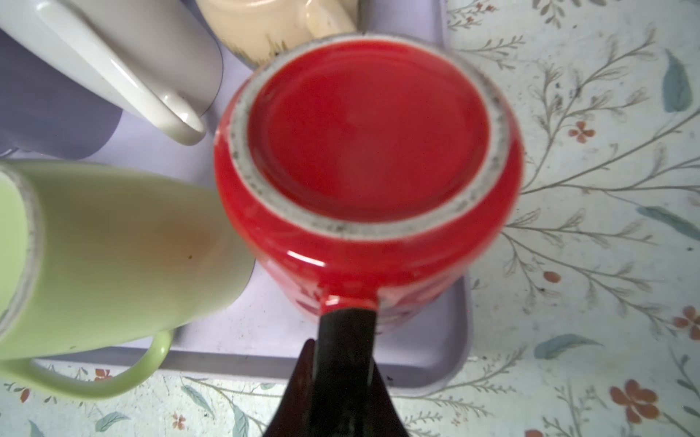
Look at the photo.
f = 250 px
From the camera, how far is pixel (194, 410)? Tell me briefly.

The depth of pixel (194, 410) is 16.7 centimetres.

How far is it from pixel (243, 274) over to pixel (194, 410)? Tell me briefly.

In the real scene, pixel (243, 274) and pixel (194, 410) are separated by 9.7 centimetres, point to point.

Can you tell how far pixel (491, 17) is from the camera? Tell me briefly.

The estimated depth of pixel (491, 17) from the camera is 15.8 centimetres.

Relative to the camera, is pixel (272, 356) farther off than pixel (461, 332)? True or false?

True.

